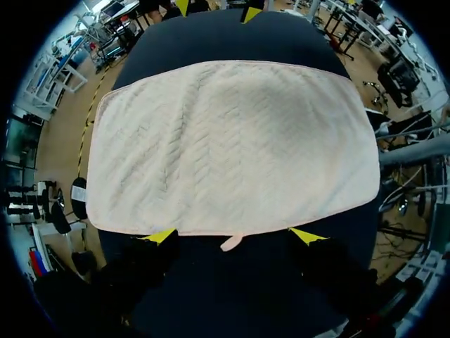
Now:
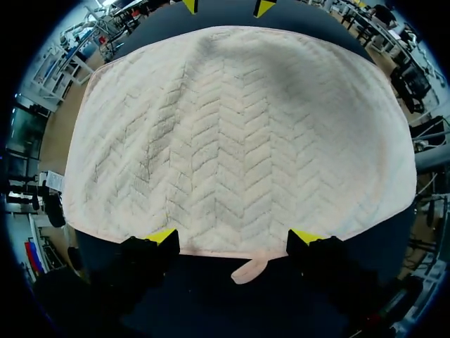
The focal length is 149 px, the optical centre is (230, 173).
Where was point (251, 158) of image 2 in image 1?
[229, 175]
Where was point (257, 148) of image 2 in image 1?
[233, 169]
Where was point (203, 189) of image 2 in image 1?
[202, 195]
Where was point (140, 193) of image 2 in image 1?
[160, 199]
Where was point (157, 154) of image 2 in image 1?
[170, 174]
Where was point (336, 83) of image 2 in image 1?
[298, 109]
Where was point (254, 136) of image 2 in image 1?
[231, 161]
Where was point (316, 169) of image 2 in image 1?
[273, 179]
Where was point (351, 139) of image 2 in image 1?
[304, 155]
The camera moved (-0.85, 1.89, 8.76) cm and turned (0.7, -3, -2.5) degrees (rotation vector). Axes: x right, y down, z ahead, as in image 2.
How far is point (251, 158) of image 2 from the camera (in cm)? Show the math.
Match in image 1: (229, 175)
Lens distortion: small
Without the rotation = (229, 175) rotated by (-0.7, 3, 2.5) degrees = (237, 177)
Parallax in y = 177 - 158 = 19 px
Pixels from centre = 177 - 173 = 4 px
Depth = (focal length × move down - pixels from centre × move ahead) / parallax = (149 × 1.89 - 4 × 8.76) / 19 = (281.61 - 35.04) / 19 = 246.57 / 19 = 13.0 cm
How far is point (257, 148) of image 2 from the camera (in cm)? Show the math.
Match in image 1: (233, 169)
Lens distortion: small
Without the rotation = (233, 169) rotated by (-0.7, 3, 2.5) degrees = (241, 171)
Parallax in y = 171 - 148 = 23 px
Pixels from centre = 171 - 173 = -2 px
Depth = (focal length × move down - pixels from centre × move ahead) / parallax = (149 × 1.89 - (-2) × 8.76) / 23 = (281.61 - (-17.52)) / 23 = 299.13 / 23 = 13.0 cm
